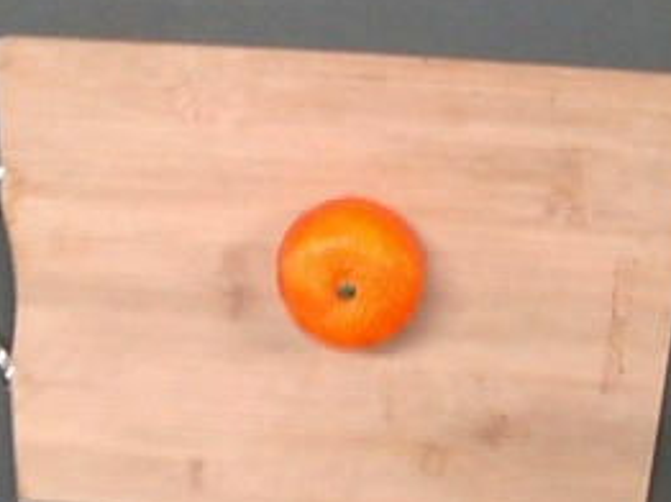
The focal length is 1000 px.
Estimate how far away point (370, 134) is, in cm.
46.4
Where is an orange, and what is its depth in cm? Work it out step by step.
Position in the image: (352, 257)
Edge pixels: (350, 198), (350, 347)
Size in pixels = 347 - 198 = 149 px
Physical size ~ 6.7 cm
Distance = focal length * physical size / size in pixels = 1000 * 6.7 / 149 = 45.0 cm
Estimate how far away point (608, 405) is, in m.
0.49
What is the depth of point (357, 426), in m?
0.51
